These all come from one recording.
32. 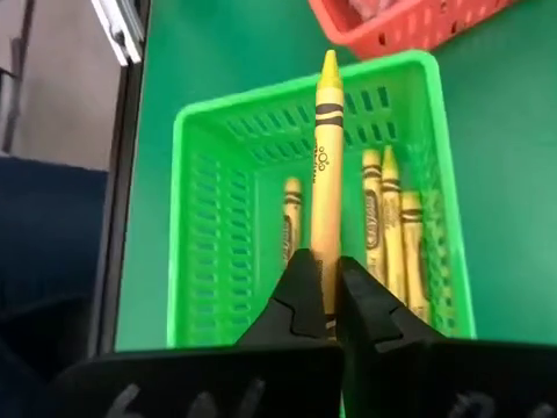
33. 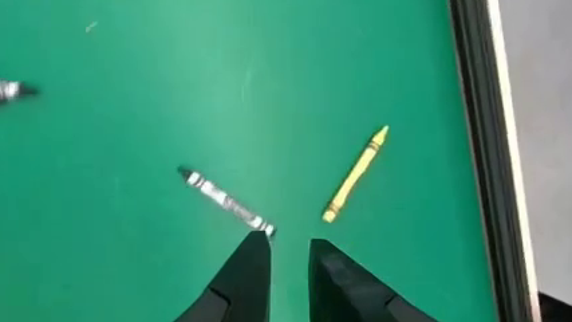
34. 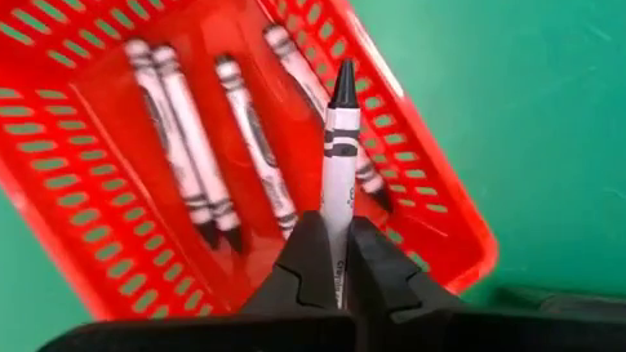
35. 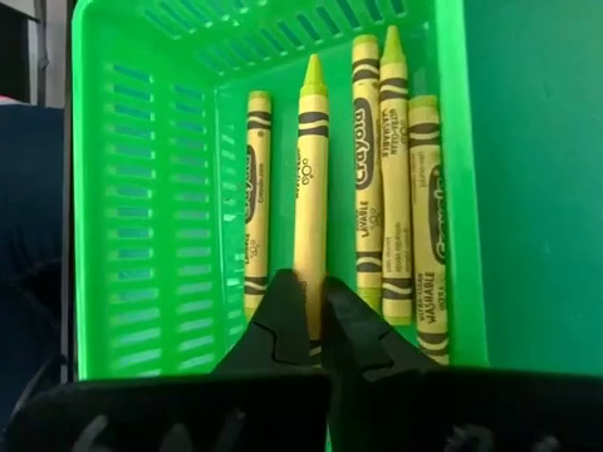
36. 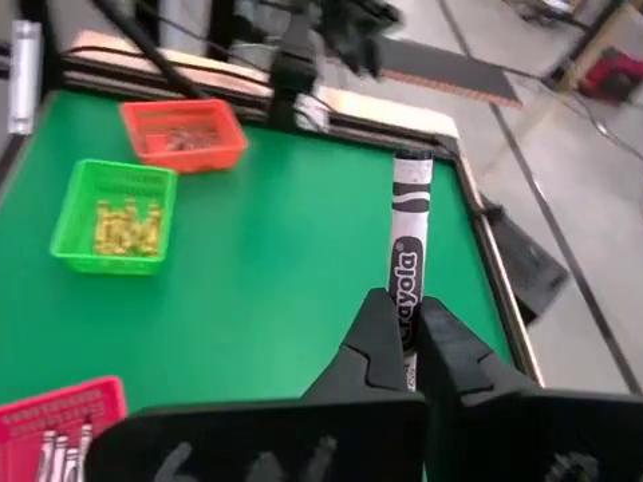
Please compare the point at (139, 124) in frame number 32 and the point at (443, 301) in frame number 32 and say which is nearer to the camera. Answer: It looks like the point at (443, 301) in frame number 32 is nearer.
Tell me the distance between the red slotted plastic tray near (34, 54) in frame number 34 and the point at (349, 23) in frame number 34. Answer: approx 4.4 inches
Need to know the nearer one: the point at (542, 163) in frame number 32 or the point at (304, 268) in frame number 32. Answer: I'd say the point at (304, 268) in frame number 32.
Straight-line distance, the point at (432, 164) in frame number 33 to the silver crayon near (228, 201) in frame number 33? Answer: My estimate is 6.6 inches.
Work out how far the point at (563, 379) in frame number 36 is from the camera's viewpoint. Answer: The point at (563, 379) in frame number 36 sits about 63.0 inches away.
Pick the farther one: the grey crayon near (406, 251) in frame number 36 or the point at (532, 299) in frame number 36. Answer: It would be the point at (532, 299) in frame number 36.
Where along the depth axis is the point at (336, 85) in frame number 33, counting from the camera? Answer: Maybe 13.8 inches.
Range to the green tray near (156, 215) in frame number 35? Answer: About 5.7 inches.
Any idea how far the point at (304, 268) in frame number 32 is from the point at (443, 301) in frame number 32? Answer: Estimated: 2.9 inches.
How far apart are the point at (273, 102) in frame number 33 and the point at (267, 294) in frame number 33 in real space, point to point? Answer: I'd say 10.6 inches.
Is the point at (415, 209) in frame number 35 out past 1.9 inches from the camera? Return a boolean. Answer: True
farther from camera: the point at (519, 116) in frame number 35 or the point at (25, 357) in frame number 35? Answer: The point at (25, 357) in frame number 35 is further away.
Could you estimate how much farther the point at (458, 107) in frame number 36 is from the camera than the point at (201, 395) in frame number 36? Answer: Approximately 87.7 inches.
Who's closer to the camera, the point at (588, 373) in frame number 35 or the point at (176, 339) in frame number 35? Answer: It looks like the point at (588, 373) in frame number 35 is nearer.
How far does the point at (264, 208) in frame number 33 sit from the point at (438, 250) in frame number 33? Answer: Looks like 5.9 inches.
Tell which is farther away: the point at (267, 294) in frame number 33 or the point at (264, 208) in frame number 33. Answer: Probably the point at (264, 208) in frame number 33.
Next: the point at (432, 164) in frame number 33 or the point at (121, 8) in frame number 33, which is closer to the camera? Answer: The closer one is the point at (121, 8) in frame number 33.
